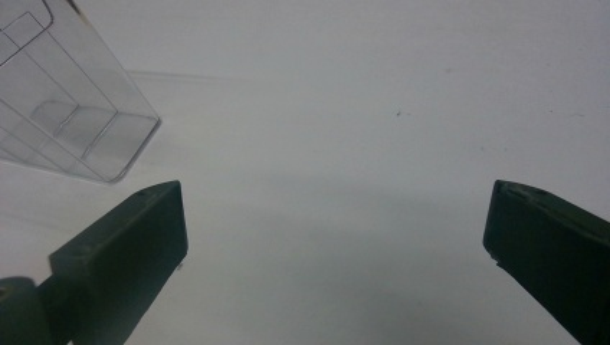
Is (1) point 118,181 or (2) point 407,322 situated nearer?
(2) point 407,322

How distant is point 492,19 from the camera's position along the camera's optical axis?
0.234m

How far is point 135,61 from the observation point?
280 mm

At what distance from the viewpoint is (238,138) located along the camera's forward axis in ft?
0.675

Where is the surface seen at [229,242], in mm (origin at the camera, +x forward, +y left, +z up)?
(165, 40, -37)

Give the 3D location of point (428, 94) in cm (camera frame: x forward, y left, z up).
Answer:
(20.3, -8.0, 5.1)

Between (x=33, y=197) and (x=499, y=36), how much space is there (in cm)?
33.8

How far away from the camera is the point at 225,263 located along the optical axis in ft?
0.519

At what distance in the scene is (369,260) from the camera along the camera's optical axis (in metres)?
0.149

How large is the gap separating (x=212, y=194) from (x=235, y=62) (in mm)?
125

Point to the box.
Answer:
[65,114]

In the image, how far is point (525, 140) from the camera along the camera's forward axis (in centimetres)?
17.3

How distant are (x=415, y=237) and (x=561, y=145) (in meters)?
0.099

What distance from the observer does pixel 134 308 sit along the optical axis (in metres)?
0.069

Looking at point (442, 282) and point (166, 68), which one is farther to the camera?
point (166, 68)

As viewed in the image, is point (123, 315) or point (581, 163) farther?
point (581, 163)

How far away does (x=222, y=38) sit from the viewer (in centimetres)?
27.8

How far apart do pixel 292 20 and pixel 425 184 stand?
0.192 metres
